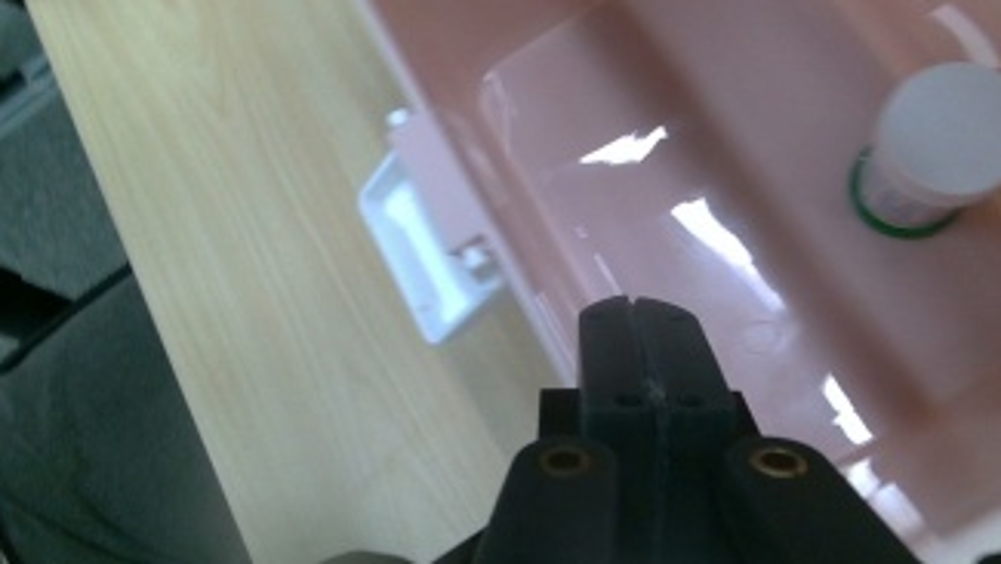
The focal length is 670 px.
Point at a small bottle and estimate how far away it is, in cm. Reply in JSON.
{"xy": [950, 152], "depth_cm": 18.8}
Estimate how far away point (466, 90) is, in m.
0.270
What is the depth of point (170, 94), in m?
0.314
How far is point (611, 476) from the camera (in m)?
0.071
